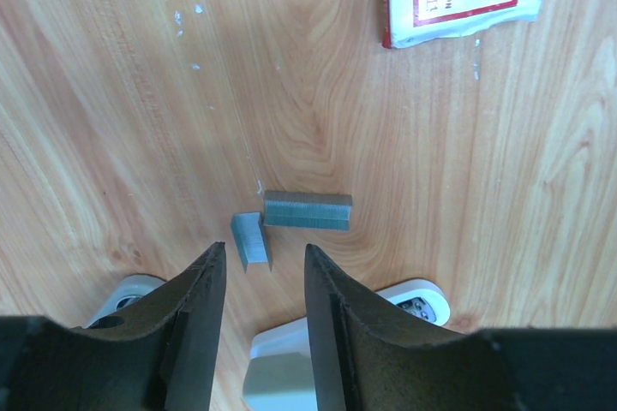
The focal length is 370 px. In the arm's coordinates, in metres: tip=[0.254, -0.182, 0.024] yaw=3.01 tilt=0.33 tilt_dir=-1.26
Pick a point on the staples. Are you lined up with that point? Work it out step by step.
Staples: pixel (308, 211)
Going straight down, the gripper lands at: (270, 228)
Gap right in the image ≈ 0.017 m
Gap up in the image ≈ 0.012 m
Image right, in the arm's axes = (cos(yaw), sin(yaw)) = (cos(3.01), sin(3.01)) = (-0.991, 0.131)
Image up, in the arm's axes = (-sin(yaw), cos(yaw)) = (-0.131, -0.991)
Move = gap right × image right + gap up × image up = 0.017 × (-0.991, 0.131) + 0.012 × (-0.131, -0.991) = (-0.018, -0.010) m
Goal = tip + move = (0.254, -0.182) + (-0.018, -0.010) = (0.236, -0.192) m
Distance to move = √((-0.018)² + (-0.010)²) = 0.021 m
Lined up (within 0.02 m)? 0.021 ≥ 0.02, so no
